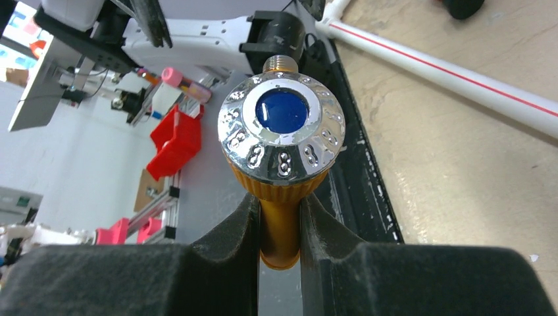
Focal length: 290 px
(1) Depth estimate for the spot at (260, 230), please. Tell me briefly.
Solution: Roughly 89 millimeters from the viewpoint.
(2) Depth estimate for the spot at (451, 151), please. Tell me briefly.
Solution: Roughly 298 millimeters from the viewpoint.
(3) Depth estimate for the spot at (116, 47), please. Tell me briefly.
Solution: Roughly 426 millimeters from the viewpoint.
